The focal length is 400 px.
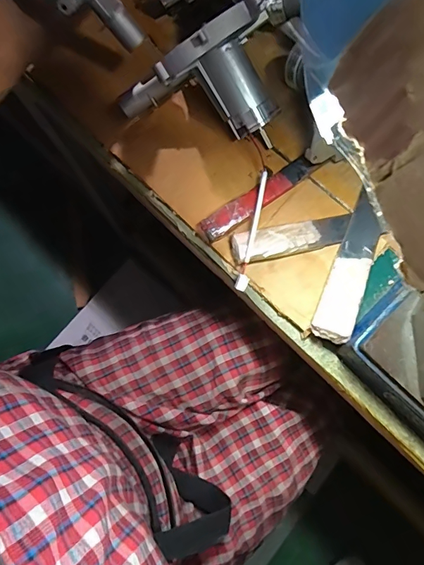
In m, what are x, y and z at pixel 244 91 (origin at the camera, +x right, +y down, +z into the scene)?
(0.030, -0.177, 0.373)

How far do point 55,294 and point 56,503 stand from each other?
984 mm

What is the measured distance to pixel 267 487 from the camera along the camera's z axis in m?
0.484

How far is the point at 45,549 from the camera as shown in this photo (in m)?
0.200

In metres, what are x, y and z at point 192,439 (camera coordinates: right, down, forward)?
(-0.024, 0.191, 0.490)

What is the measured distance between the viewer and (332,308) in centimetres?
36.0

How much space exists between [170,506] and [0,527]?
25.9 centimetres

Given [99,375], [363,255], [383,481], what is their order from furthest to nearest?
[383,481] → [99,375] → [363,255]

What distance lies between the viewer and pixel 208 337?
1.581 ft

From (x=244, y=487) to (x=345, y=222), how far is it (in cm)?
32.8

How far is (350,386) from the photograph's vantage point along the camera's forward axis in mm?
362

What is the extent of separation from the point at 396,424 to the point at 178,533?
0.229 m

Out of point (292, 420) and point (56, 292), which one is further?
point (56, 292)

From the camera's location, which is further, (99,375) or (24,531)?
(99,375)

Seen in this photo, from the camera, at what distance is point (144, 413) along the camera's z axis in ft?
1.510

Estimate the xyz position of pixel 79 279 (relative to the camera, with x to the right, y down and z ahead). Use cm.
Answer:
(-37.5, -0.9, 114.0)

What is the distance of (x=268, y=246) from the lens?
377 millimetres

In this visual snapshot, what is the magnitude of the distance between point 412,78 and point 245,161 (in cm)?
32.4

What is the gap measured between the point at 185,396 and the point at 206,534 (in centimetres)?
14.0

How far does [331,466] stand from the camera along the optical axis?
96.6 centimetres

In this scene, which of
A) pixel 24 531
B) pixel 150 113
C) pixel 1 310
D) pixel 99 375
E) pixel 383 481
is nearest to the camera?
pixel 24 531

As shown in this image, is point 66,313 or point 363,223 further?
point 66,313

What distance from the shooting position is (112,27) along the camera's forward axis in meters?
0.370
